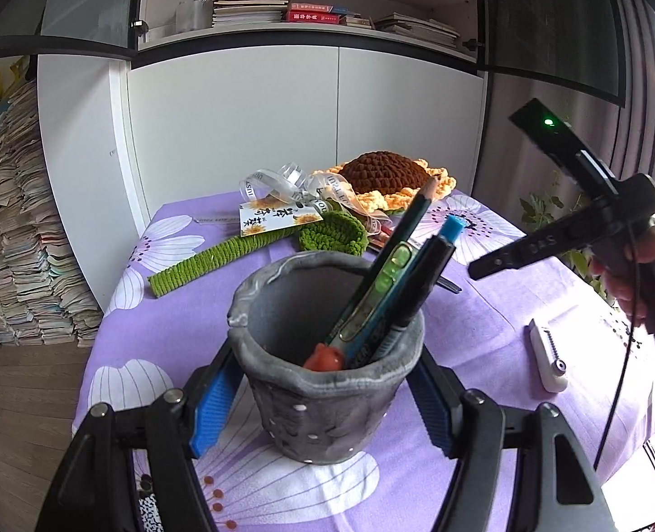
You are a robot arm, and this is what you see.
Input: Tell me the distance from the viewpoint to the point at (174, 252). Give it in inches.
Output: The camera is 12.3 in from the point at (174, 252).
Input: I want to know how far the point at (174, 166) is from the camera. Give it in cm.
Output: It's roughly 58.3 cm from the lens.
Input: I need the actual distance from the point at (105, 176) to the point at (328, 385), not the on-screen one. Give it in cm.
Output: Looks like 69.8 cm.
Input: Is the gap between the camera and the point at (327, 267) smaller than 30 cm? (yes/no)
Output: yes
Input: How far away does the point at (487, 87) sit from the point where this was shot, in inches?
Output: Close to 27.3 in.
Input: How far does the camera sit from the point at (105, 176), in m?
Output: About 0.470 m.
